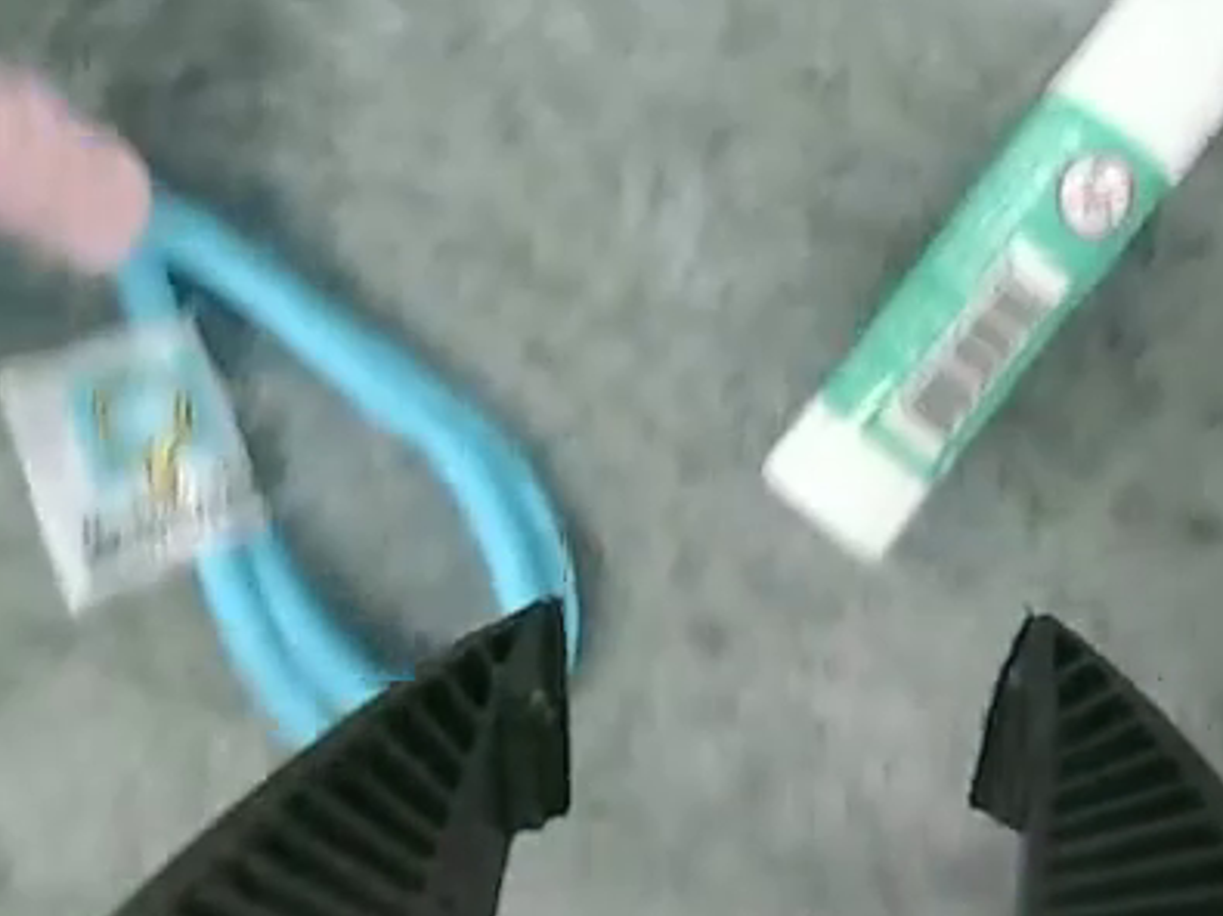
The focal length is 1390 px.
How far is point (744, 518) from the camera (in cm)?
19.4
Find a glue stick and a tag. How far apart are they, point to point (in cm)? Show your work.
Glue stick: pixel (1020, 252), depth ≈ 18.2 cm
Tag: pixel (128, 465), depth ≈ 19.3 cm
Offset across the image ≈ 12.4 cm
Depth offset = 19.3 − 18.2 = 1.1 cm
Total distance = √(offset across the image² + depth offset²) = √(12.4² + 1.1²) = 12.4 cm
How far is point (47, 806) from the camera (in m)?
0.196
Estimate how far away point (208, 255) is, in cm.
18.8
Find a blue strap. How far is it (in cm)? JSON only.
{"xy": [342, 512], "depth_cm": 19.4}
